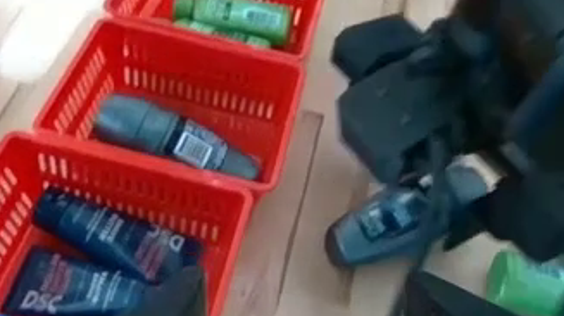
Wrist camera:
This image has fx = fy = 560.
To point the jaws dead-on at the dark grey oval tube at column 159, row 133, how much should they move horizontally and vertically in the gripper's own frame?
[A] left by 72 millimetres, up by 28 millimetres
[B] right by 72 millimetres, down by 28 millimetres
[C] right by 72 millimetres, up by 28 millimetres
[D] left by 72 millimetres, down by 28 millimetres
D
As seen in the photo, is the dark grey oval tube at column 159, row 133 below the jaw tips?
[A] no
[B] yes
A
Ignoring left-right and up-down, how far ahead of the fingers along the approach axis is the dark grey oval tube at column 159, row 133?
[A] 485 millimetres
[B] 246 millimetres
B
